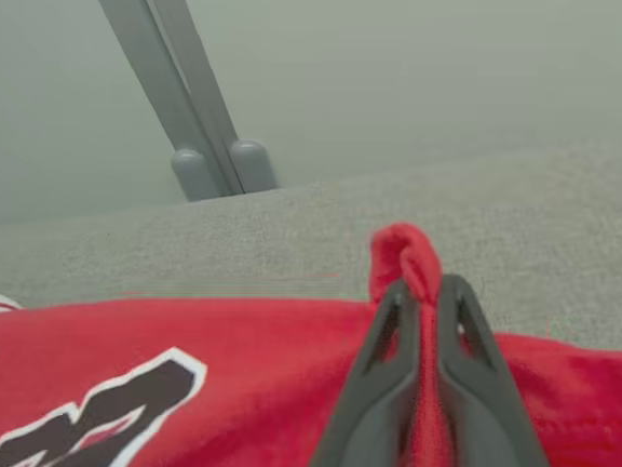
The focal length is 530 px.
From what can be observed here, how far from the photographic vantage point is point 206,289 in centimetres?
30.1

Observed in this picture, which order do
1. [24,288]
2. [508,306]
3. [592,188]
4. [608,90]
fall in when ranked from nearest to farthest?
[508,306] → [592,188] → [24,288] → [608,90]

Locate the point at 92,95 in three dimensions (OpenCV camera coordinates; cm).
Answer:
(-22.1, -14.1, 59.7)

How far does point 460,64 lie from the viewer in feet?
1.77

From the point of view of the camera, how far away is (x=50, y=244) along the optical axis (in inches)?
15.04

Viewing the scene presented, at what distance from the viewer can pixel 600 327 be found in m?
0.22

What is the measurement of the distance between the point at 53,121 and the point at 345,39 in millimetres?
323

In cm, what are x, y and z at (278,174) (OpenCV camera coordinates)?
(-3.6, -6.9, 64.8)

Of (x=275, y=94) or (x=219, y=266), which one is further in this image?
(x=275, y=94)

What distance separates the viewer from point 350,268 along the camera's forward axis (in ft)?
0.93

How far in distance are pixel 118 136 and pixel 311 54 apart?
23.4 centimetres

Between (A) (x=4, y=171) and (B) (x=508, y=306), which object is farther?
(A) (x=4, y=171)

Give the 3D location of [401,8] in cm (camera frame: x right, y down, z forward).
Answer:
(8.7, -21.7, 51.1)

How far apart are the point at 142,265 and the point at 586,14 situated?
46.6 centimetres

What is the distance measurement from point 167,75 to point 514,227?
1.379ft

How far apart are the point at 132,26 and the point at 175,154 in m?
0.14

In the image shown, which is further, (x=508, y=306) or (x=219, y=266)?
(x=219, y=266)

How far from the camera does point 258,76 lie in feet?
1.87

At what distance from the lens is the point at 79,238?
1.248 ft

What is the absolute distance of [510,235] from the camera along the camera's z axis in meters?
0.28

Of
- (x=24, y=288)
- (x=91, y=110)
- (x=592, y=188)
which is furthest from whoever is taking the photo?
(x=91, y=110)

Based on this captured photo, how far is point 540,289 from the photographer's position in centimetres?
24.5

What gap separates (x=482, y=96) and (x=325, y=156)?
189 mm
